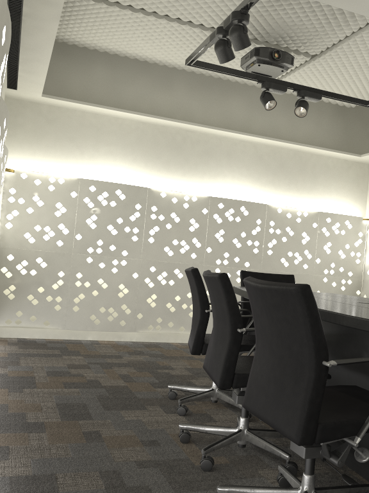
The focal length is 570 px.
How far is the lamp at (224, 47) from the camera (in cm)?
313.7
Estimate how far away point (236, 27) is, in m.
2.869
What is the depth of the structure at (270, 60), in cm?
429.9
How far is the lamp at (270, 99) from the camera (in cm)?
395.8
